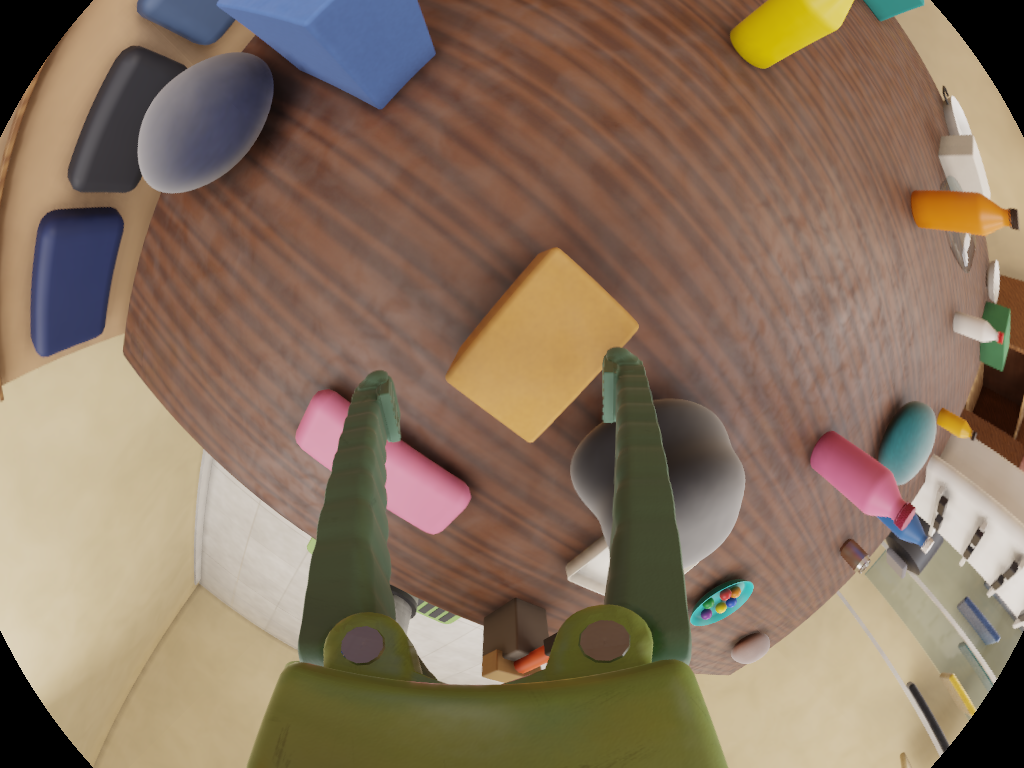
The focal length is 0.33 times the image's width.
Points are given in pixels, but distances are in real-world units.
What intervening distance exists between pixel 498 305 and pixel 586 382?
0.310ft

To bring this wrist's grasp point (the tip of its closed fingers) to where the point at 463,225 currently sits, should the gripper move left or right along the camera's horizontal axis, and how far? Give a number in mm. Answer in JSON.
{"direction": "left", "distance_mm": 38}

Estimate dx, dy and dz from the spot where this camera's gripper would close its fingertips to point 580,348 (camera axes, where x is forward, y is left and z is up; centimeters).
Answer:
(1.5, -6.0, 2.7)

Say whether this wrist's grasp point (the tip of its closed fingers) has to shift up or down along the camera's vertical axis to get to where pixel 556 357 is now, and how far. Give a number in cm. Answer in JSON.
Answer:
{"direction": "up", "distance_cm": 2.1}

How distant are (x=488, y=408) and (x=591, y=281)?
123mm

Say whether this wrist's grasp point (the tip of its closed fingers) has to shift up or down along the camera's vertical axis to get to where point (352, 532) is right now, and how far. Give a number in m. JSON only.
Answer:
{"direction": "down", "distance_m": 0.042}

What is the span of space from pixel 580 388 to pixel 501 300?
10.1cm

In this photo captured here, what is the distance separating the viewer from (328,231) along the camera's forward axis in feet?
0.989

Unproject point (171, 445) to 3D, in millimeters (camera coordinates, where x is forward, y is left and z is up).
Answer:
(931, 1459, -264)

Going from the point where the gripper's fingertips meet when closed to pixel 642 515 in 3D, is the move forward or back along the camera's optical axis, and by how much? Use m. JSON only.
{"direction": "back", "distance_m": 0.150}

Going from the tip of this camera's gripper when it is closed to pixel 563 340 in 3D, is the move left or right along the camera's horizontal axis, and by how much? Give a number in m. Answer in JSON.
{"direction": "right", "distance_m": 0.047}

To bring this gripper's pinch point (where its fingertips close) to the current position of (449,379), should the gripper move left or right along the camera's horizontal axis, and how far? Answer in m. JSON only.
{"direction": "left", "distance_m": 0.038}

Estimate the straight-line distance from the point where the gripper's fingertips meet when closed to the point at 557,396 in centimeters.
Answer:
5.3

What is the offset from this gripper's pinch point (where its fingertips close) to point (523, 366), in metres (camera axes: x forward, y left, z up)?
(0.019, -0.018, 0.014)

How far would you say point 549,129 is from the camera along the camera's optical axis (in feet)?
0.900

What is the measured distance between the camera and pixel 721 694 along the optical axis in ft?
6.257

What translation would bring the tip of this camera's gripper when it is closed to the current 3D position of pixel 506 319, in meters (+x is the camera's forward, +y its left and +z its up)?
(0.007, -0.005, 0.047)

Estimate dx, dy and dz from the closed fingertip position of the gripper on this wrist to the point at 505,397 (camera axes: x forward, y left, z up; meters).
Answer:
(0.027, -0.004, -0.009)

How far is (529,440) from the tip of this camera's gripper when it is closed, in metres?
0.065

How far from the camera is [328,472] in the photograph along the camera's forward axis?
39.8 cm
